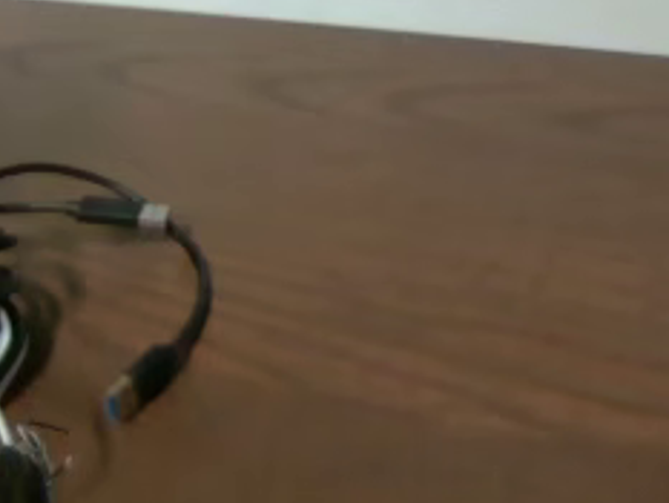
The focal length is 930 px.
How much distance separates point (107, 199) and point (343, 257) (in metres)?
0.128

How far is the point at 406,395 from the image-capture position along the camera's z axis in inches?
13.87

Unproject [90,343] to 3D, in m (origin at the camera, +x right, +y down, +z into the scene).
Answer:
(-0.097, 0.037, 0.402)

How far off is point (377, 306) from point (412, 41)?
289 millimetres

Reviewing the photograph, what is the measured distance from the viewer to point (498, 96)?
0.551 metres

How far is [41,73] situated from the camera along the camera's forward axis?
64.7 centimetres

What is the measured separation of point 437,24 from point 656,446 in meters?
0.394

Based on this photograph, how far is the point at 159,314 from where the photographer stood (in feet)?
1.356

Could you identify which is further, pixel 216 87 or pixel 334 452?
pixel 216 87

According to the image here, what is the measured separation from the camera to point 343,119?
546 mm

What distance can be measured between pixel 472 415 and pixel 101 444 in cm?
13.3

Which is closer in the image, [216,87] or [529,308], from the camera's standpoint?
[529,308]

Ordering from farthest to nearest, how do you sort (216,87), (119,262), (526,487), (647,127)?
(216,87)
(647,127)
(119,262)
(526,487)

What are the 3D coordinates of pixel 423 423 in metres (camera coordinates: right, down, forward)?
(0.033, 0.062, 0.338)

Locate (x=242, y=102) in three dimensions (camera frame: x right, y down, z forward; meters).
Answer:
(-0.053, -0.091, 0.578)

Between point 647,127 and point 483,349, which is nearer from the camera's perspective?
point 483,349

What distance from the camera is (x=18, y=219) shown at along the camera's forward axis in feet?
1.613

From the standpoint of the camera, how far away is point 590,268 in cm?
40.0

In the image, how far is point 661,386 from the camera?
0.336 m

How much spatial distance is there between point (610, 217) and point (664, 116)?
0.370 ft

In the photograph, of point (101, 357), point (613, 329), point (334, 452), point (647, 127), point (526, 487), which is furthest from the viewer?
point (647, 127)

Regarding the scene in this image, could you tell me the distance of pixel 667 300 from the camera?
376mm

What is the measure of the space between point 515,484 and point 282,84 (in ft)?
1.158
